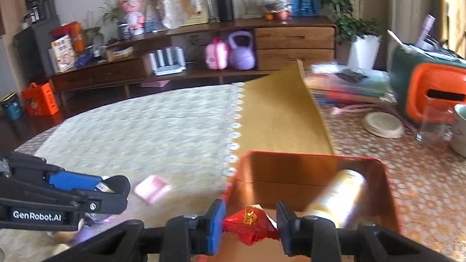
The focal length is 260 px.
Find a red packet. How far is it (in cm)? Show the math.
Location: (250, 221)
Edge pixels: (245, 207), (253, 244)
Apparent span = √((253 − 245)² + (244 − 207)²) = 38 px
Physical span ≈ 2.0 cm
Distance = focal length × physical span / apparent span = 260 × 2.0 / 38 = 13.7 cm
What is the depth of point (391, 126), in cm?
45.4
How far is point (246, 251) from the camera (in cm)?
28.4
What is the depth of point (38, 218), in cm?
11.1
